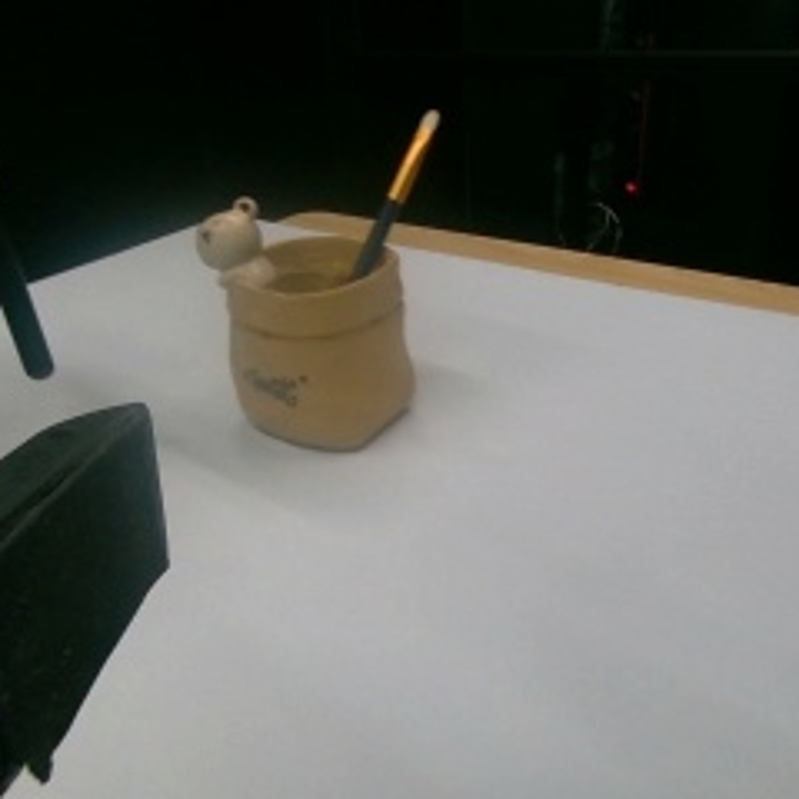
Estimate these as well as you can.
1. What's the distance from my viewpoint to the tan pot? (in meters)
About 0.299m
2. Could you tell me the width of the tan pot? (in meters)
About 0.076m
